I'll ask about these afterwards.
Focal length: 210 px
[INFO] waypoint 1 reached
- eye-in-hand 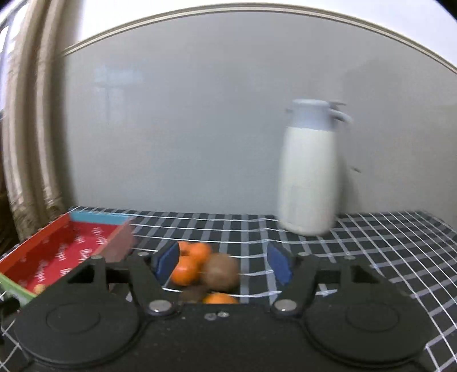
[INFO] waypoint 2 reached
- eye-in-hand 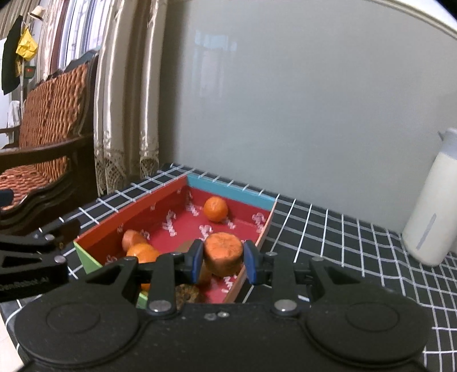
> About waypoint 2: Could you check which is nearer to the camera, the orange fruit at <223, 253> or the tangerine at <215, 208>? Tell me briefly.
Closer: the orange fruit
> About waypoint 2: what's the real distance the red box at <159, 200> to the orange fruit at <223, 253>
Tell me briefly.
Just about 22.3 cm.
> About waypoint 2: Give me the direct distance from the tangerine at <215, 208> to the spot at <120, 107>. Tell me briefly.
approx 43.1 cm
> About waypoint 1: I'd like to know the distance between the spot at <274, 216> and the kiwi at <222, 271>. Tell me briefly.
That's roughly 27.3 cm.
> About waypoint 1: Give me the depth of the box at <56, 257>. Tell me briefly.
It's roughly 31.0 cm from the lens.
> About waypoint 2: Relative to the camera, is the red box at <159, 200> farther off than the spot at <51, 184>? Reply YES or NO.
NO
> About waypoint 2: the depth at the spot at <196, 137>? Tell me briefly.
59.8 cm, roughly.
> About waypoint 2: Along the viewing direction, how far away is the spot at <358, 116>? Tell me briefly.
About 36.9 cm from the camera.
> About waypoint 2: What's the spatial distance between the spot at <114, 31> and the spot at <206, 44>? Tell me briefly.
Around 27.4 cm, point to point.
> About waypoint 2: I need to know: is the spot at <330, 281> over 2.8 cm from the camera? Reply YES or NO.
YES
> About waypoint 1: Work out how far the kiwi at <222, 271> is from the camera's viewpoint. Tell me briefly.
I'd estimate 26.4 cm.
